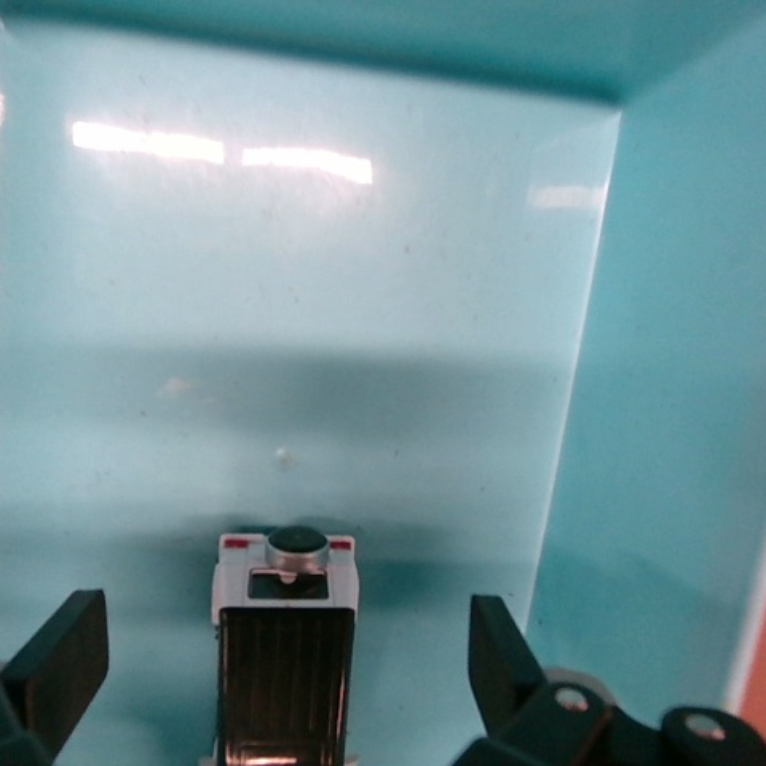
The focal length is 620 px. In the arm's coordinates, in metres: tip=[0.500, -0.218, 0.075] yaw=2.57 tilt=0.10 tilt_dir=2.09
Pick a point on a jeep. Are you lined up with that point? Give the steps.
Jeep: pixel (284, 637)
Spot straight below the gripper: (289, 544)
Offset right in the image ≈ -0.003 m
Offset up in the image ≈ -0.022 m
Image right, in the arm's axes = (cos(yaw), sin(yaw)) = (cos(2.57), sin(2.57)) = (-0.841, 0.541)
Image up, in the arm's axes = (-sin(yaw), cos(yaw)) = (-0.541, -0.841)
Move = offset right * image right + offset up * image up = -0.003 * (-0.841, 0.541) + (-0.022) * (-0.541, -0.841) = (0.014, 0.017) m
New position = tip + move = (0.500, -0.218) + (0.014, 0.017) = (0.514, -0.201) m
Length of the move = sqrt(0.014^2 + 0.017^2) = 0.022 m
Lined up (within 0.02 m)? 0.022 >= 0.02, so no
